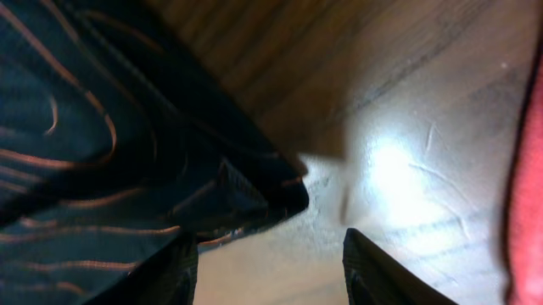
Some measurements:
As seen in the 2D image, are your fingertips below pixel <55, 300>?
no
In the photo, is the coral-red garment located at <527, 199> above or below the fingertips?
above
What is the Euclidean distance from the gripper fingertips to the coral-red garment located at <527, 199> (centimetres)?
8.2cm
